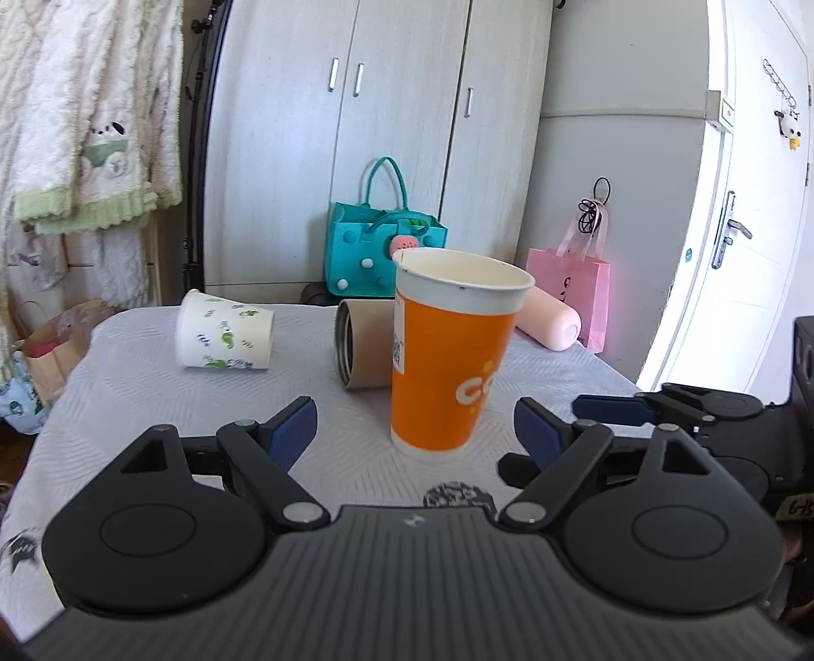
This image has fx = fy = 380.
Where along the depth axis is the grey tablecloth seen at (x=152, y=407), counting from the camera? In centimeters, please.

I'd estimate 24.2 cm.

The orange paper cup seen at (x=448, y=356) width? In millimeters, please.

It's about 69 mm across.

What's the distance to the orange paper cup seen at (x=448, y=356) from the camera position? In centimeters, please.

Close to 21.5 cm.

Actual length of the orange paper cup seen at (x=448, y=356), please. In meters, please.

0.134 m.

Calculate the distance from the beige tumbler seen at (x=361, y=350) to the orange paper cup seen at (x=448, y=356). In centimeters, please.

I get 9.5 cm.

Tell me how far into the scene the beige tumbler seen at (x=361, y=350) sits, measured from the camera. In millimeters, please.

290 mm from the camera.

